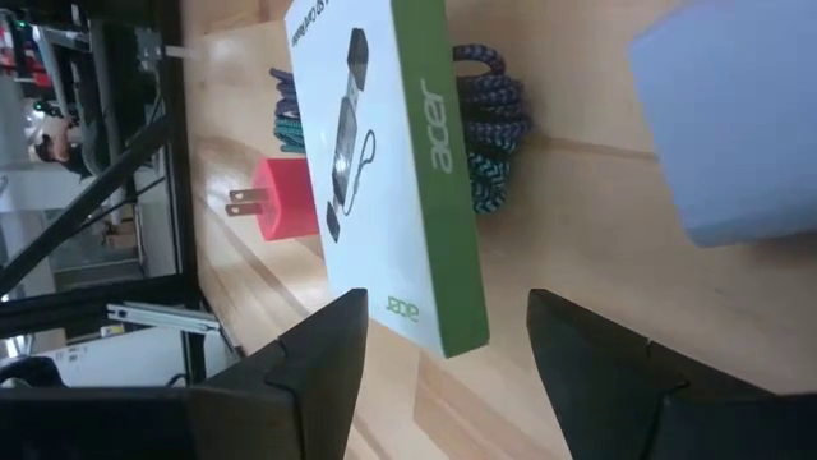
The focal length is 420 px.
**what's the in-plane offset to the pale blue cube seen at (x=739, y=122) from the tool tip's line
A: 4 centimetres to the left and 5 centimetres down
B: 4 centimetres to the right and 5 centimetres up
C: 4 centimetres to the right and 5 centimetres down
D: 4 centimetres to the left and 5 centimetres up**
B

